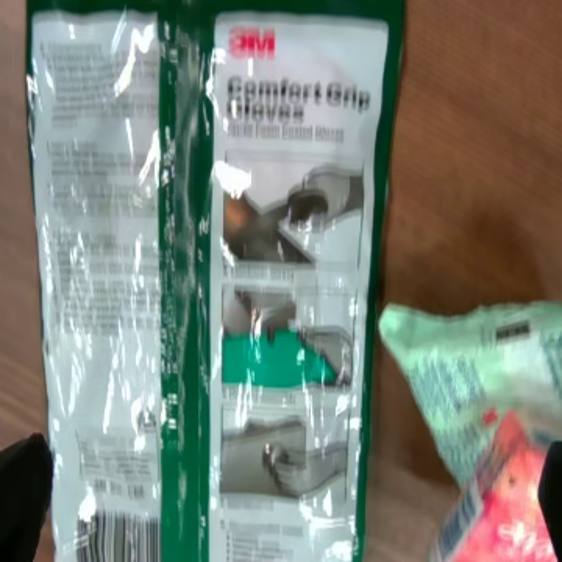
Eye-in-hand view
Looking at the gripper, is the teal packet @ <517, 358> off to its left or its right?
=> My answer: right.
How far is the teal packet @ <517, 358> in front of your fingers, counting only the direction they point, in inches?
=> Around 2.5 in to go.
